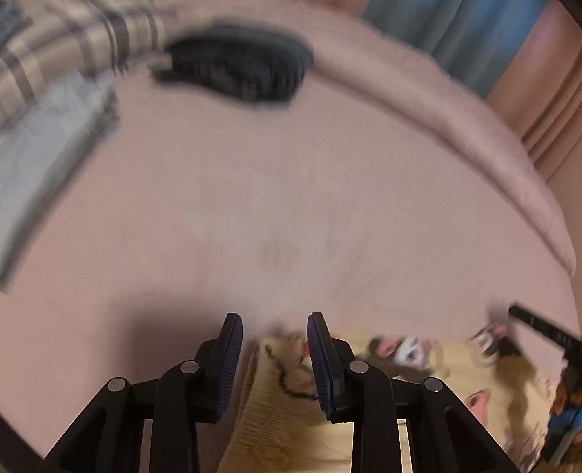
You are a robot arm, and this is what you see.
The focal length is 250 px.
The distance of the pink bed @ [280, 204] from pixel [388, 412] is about 19.5 cm.
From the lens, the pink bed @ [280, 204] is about 22.8 cm away.
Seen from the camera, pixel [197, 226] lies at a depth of 19.1 cm.
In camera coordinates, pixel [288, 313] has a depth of 17.4 cm.
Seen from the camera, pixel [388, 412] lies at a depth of 5.3 cm.
